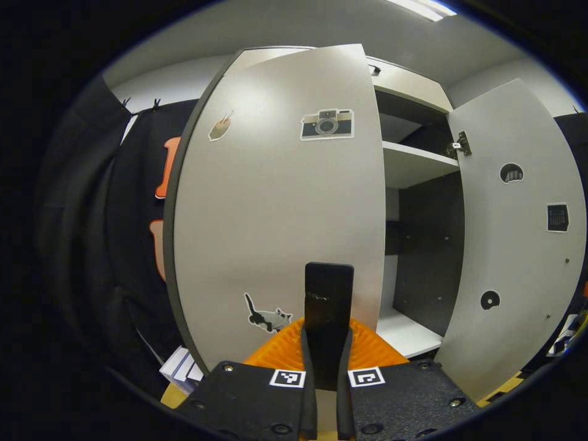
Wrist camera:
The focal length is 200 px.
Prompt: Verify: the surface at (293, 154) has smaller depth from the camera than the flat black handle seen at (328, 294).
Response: no

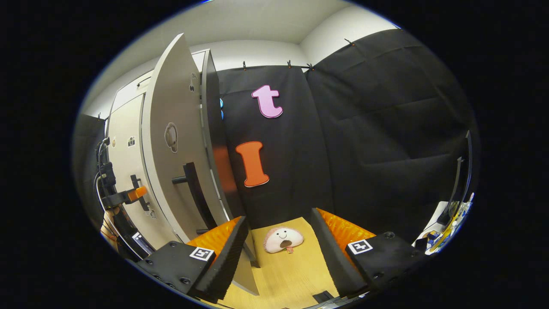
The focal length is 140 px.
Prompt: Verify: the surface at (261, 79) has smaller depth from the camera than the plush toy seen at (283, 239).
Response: no

